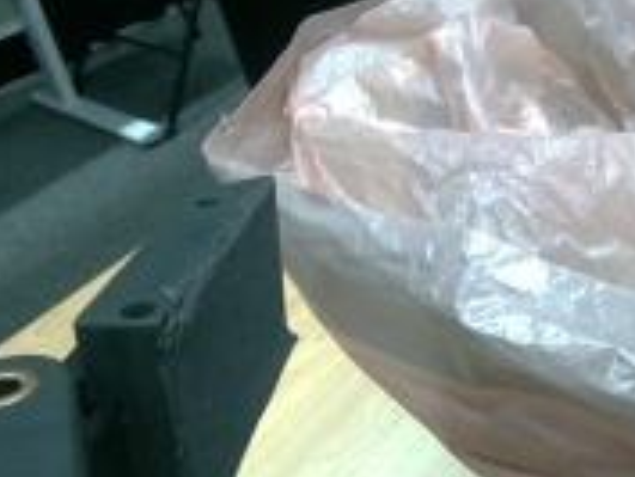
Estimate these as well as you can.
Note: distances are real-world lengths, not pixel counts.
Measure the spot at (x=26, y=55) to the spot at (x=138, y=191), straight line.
approx. 69.5 centimeters
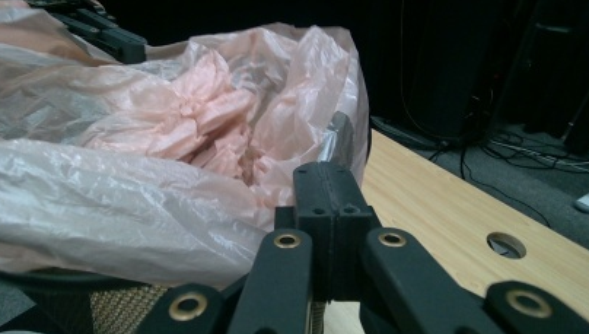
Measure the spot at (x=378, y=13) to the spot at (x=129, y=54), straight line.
approx. 153.0 centimeters
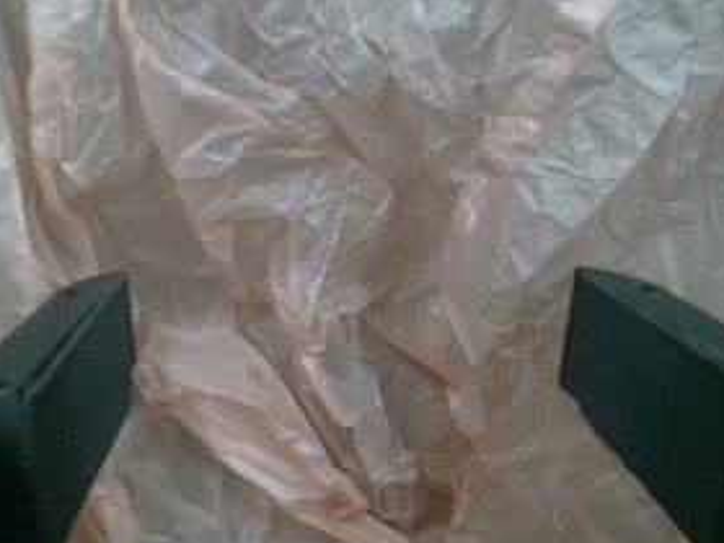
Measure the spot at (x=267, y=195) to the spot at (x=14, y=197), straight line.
approx. 7.6 centimeters
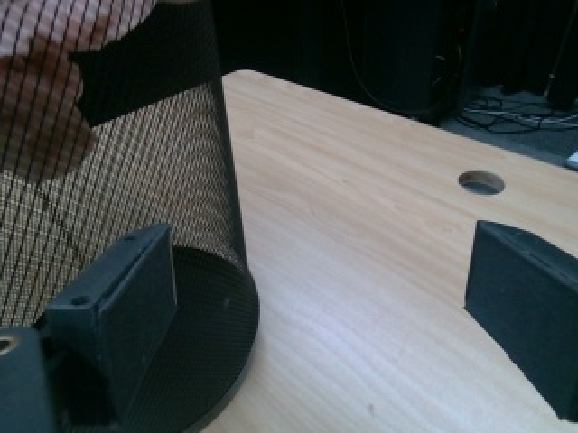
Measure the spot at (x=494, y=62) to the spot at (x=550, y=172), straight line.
approx. 185.9 centimeters
